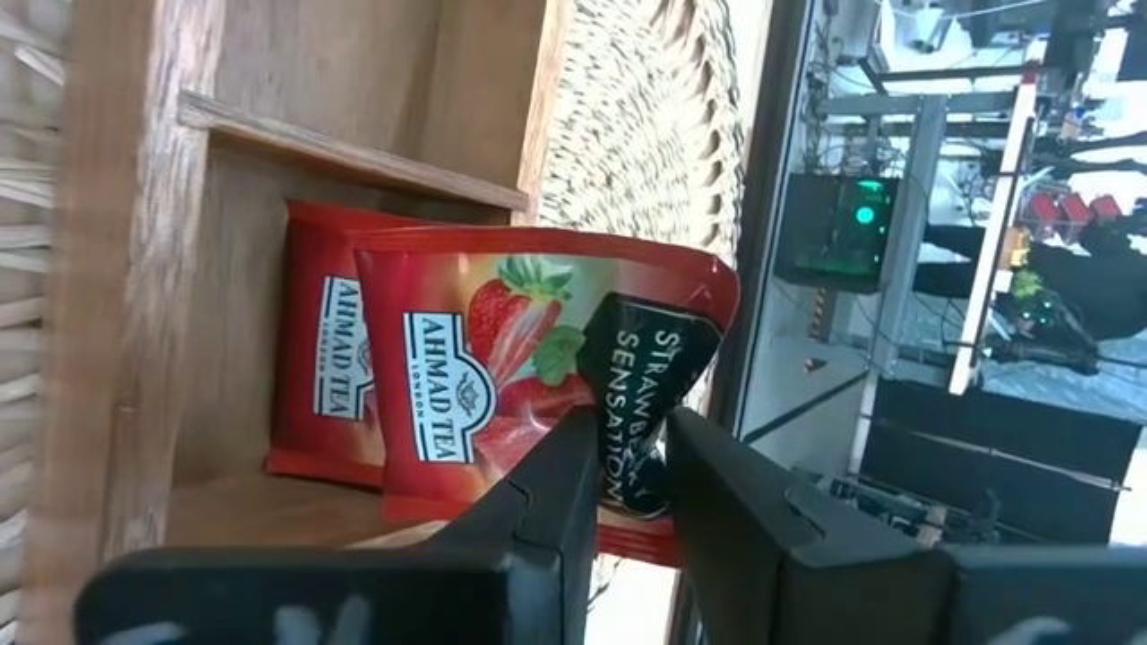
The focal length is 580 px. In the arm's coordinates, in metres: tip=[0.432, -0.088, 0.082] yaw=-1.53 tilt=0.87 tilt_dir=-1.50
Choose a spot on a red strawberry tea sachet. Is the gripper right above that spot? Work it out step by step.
Red strawberry tea sachet: pixel (536, 341)
Spot straight below the gripper: (384, 329)
Gap right in the image: about -0.012 m (measured parallel to the ground, though from here the point appears right of the landing spot)
Gap up in the image: about 0.018 m (measured parallel to the ground, though from here the point appears below the landing spot)
Image right, in the arm's axes = (cos(yaw), sin(yaw)) = (cos(-1.53), sin(-1.53)) = (0.041, -0.999)
Image up, in the arm's axes = (-sin(yaw), cos(yaw)) = (0.999, 0.041)
Move = gap right * image right + gap up * image up = -0.012 * (0.041, -0.999) + 0.018 * (0.999, 0.041) = (0.017, 0.013) m
Goal = tip + move = (0.432, -0.088) + (0.017, 0.013) = (0.449, -0.075) m
Distance to move = sqrt(0.017^2 + 0.013^2) = 0.021 m
Lined up (within 0.02 m)? 0.021 >= 0.02, so no
